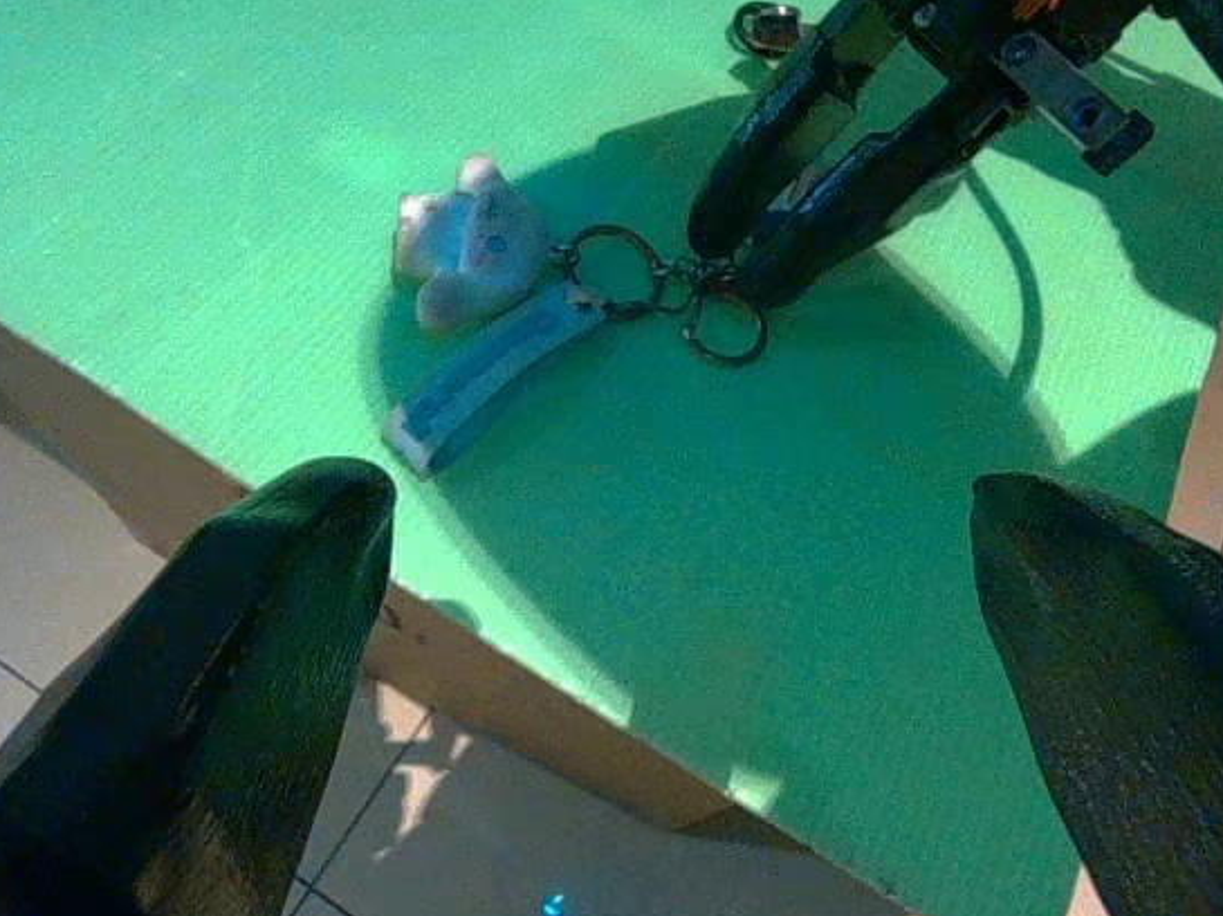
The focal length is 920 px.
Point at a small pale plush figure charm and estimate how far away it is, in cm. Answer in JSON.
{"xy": [472, 243], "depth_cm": 21.5}
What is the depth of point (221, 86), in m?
0.254
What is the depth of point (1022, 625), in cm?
9.3
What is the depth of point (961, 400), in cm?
24.0
